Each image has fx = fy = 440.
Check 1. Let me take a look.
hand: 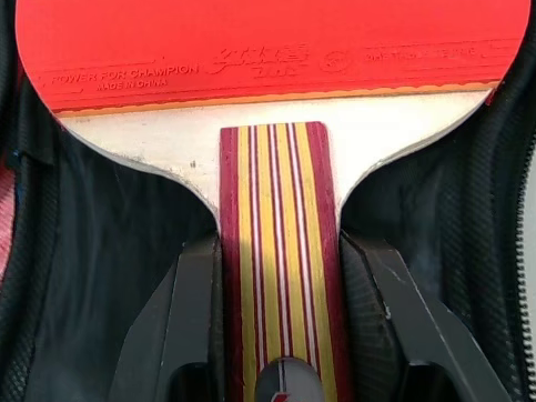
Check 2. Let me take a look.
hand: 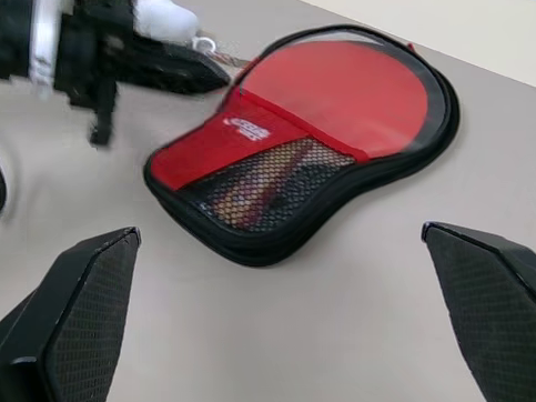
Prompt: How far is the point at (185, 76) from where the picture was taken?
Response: Close to 27.1 cm.

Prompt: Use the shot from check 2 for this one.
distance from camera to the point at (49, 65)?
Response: Somewhere near 23.6 cm.

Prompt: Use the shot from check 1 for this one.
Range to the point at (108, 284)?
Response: Maybe 10.9 cm.

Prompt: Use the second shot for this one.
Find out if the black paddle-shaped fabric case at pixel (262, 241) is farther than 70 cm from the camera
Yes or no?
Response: no

